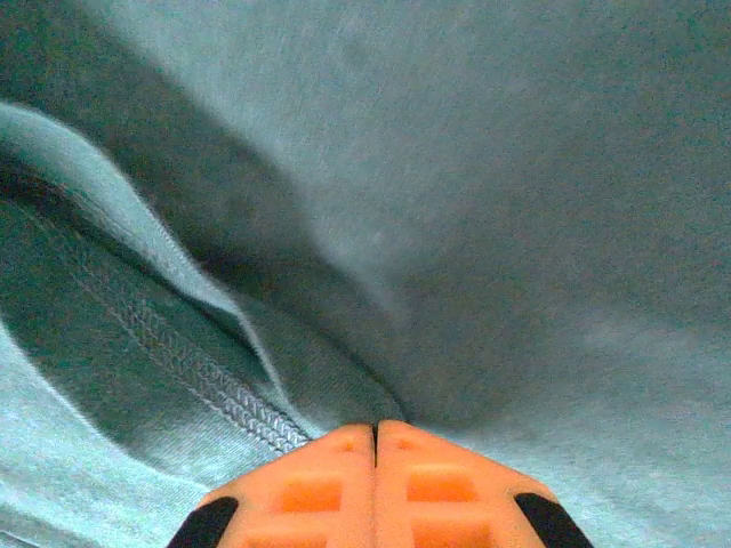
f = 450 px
How far is the surface at (466, 440) from me, looking through this camera?
[A] 9.9 centimeters
[B] 6.0 centimeters
[C] 3.7 centimeters
Answer: A
checking depth order, the surface at (431, 239) or the surface at (2, 413) nearer the camera?
[A] the surface at (431, 239)
[B] the surface at (2, 413)
Answer: A
does the camera sit more than 20 centimeters from the t-shirt @ (514, 172)
[A] Yes
[B] No
Answer: B
